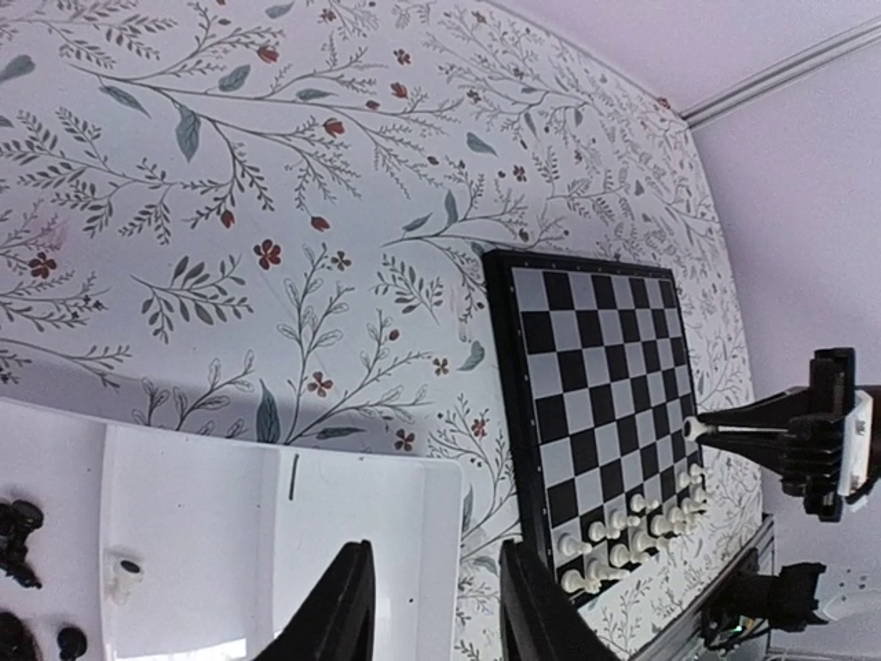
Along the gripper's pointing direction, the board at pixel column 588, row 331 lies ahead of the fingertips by 10.7 inches.
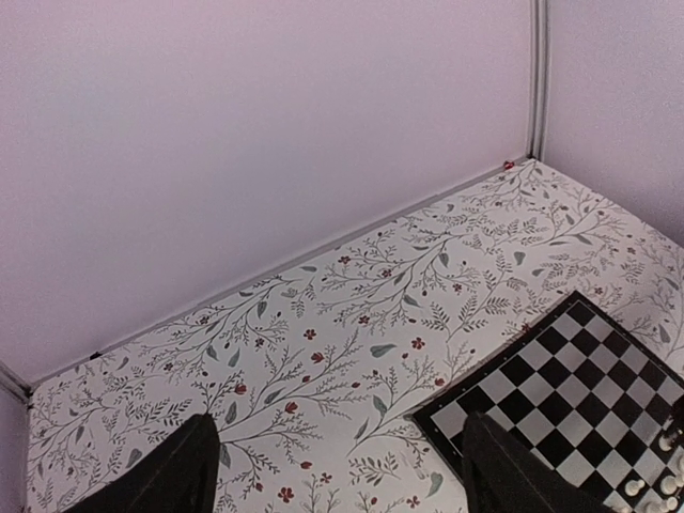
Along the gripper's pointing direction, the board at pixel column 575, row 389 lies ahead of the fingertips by 6.5 inches.
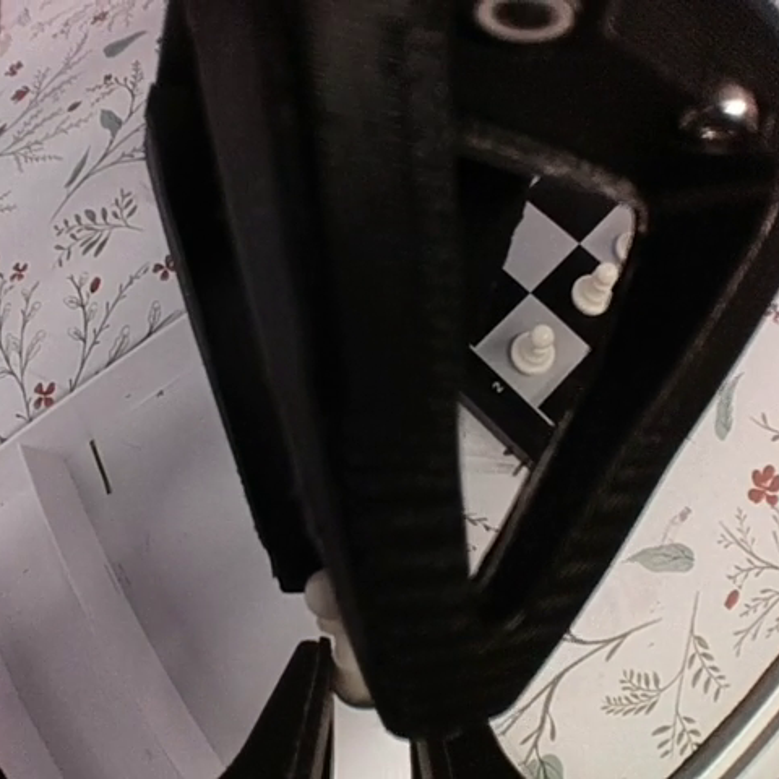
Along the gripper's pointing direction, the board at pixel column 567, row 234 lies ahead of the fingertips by 5.9 inches.
